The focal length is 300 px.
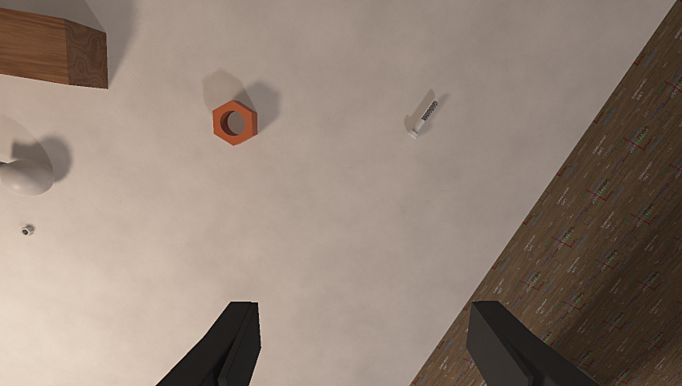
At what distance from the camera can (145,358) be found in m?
0.394

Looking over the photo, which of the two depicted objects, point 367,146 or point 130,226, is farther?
point 130,226

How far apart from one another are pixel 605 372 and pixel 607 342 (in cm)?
13.9

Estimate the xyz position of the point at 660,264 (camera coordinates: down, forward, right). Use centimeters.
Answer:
(25.0, 104.6, 111.2)

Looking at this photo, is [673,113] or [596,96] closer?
[596,96]

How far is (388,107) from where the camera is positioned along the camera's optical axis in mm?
314

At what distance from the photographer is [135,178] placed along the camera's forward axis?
333 millimetres

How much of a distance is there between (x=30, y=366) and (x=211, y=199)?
13.79 inches

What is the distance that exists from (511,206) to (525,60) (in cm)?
15.3

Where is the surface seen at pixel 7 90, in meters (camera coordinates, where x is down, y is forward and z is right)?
(-0.105, 0.309, -0.343)

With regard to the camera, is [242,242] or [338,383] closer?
[242,242]

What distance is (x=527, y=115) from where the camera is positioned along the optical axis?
1.036ft

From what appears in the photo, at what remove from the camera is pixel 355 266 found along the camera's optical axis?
0.360m

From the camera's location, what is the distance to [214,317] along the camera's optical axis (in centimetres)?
37.8

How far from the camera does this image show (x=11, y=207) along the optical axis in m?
0.342

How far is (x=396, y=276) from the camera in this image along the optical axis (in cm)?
36.4

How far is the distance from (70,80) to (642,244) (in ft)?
4.937
